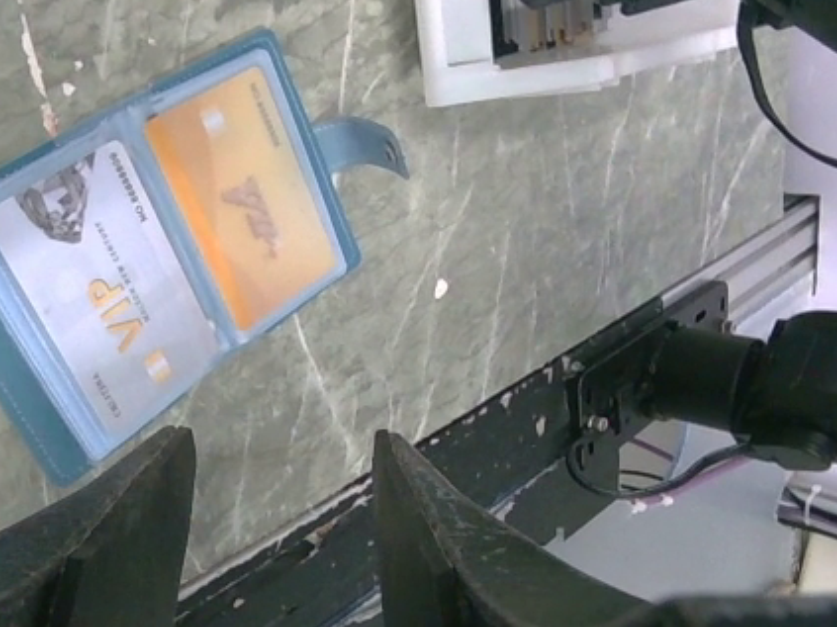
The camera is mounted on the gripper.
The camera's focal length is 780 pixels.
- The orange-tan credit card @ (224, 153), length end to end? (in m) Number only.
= 0.086
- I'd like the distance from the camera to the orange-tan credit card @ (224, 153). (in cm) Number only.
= 28.3
